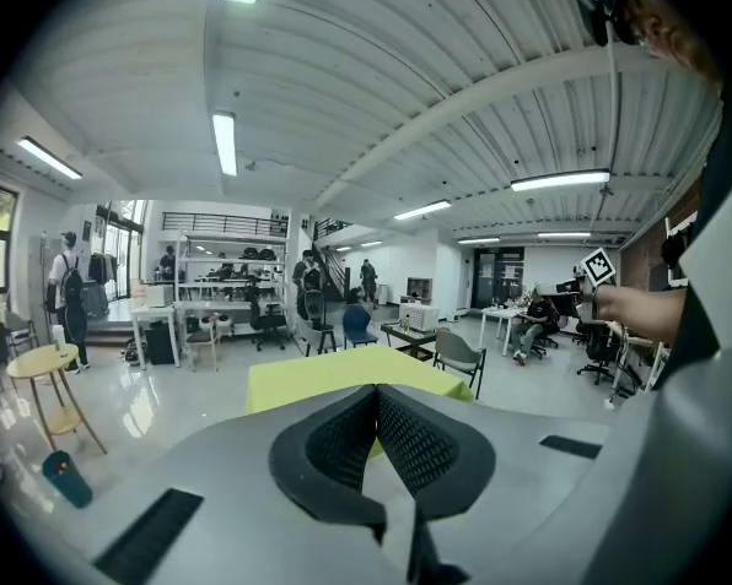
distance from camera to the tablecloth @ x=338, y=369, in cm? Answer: 97
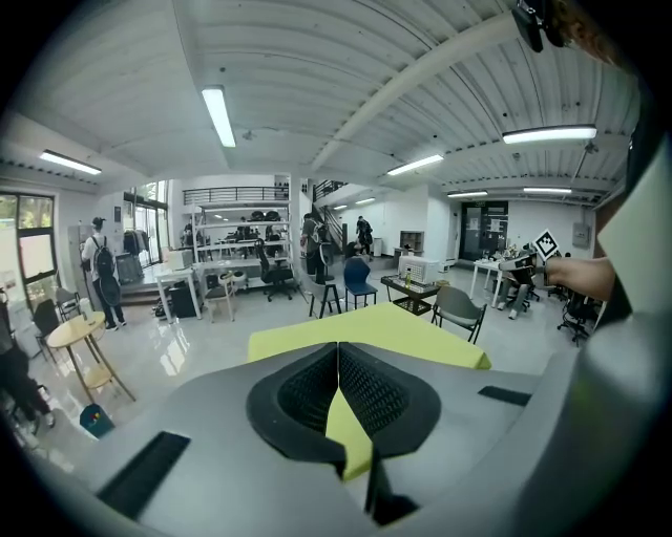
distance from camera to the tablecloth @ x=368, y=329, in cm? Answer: 79
